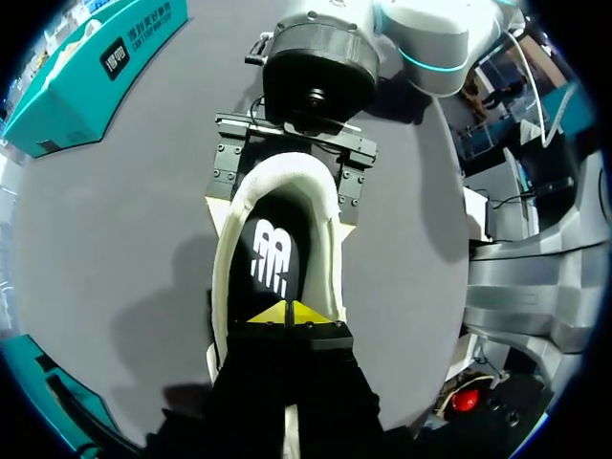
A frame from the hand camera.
point 432,262 distance from the black insole near 272,258 (inches): 9.2
point 174,213 camera range (inches): 7.1
lens-to-black insole near 272,258 distance (inches): 6.1
point 432,262 range from camera (inches): 9.6
estimated 3D distance, point 169,266 to point 413,97 (inches): 19.2
point 452,114 distance from viewpoint (inches): 58.5
point 413,97 or point 359,109 in front: point 359,109
